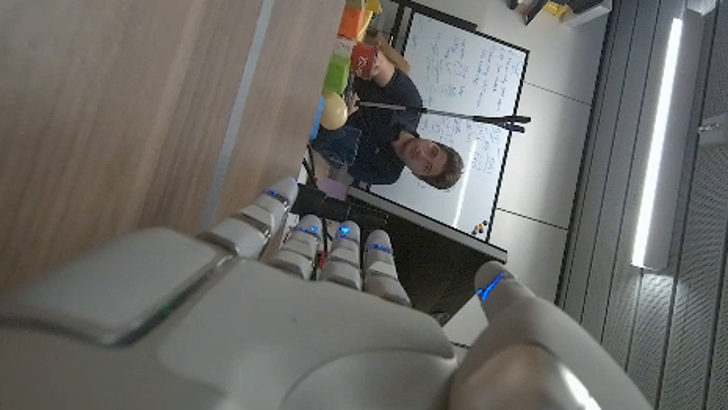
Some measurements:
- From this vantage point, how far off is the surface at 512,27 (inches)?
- 88.9in
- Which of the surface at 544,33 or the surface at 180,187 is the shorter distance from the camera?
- The surface at 180,187
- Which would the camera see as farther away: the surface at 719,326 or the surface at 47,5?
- The surface at 719,326
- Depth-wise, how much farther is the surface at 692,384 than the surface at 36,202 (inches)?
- 43.6in
